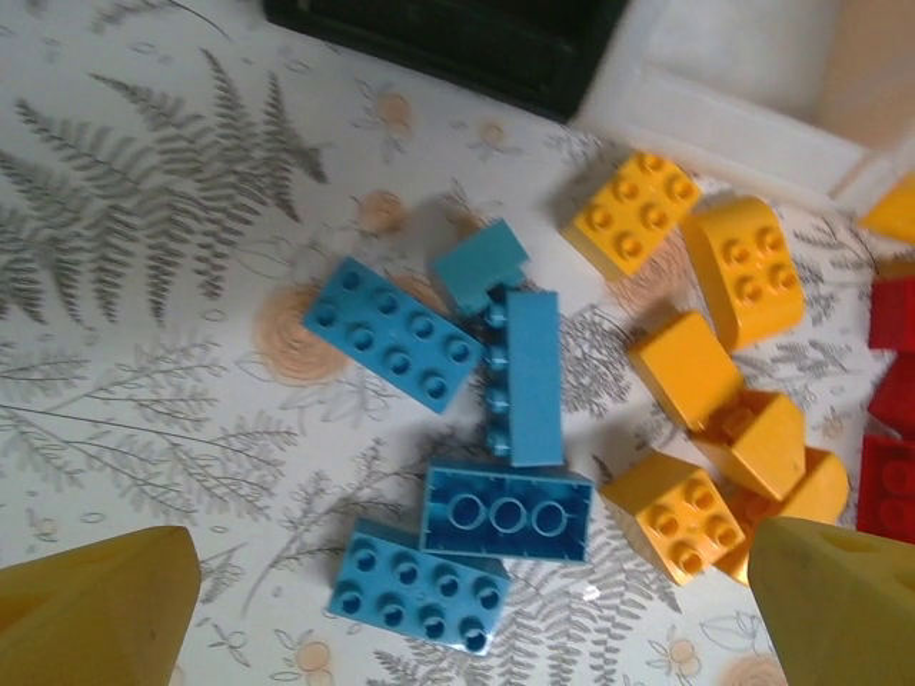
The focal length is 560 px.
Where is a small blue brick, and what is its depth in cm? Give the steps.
Location: (522, 358)
Opposite edges: (521, 292), (525, 466)
Size in the image = √((525 - 521)² + (466 - 292)²) = 174 px
Physical size ≈ 6.3 cm
Depth = focal length · physical size / size in the image = 560 · 6.3 / 174 = 20.3 cm
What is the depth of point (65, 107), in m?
0.216
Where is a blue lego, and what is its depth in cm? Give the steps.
Location: (415, 593)
Opposite edges: (342, 563), (500, 614)
Size in the image = √((500 - 342)² + (614 - 563)²) = 166 px
Physical size ≈ 6.2 cm
Depth = focal length · physical size / size in the image = 560 · 6.2 / 166 = 20.9 cm
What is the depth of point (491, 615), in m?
0.210
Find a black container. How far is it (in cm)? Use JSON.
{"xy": [529, 53], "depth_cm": 20.3}
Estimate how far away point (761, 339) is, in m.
0.238
